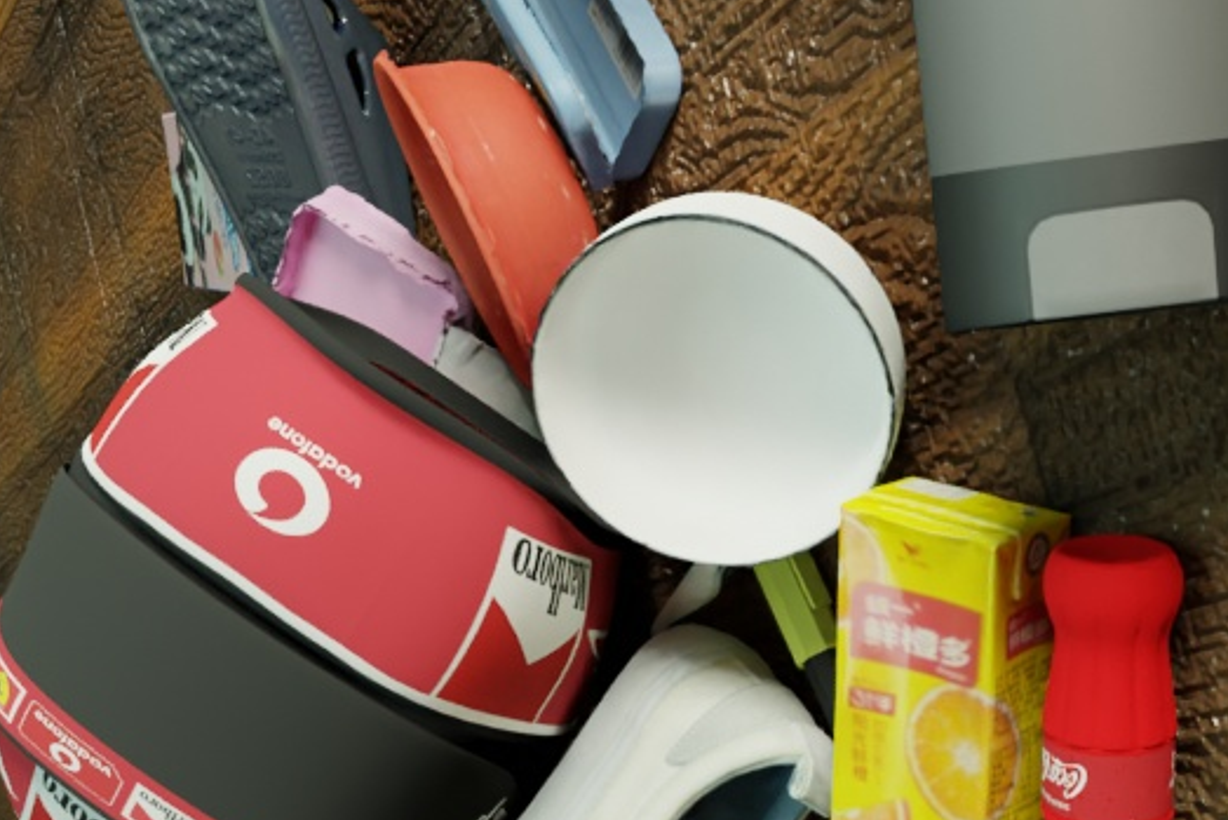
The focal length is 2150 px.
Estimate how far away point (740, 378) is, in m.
0.631
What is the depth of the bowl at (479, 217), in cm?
78.1
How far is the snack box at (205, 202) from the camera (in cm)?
104.1
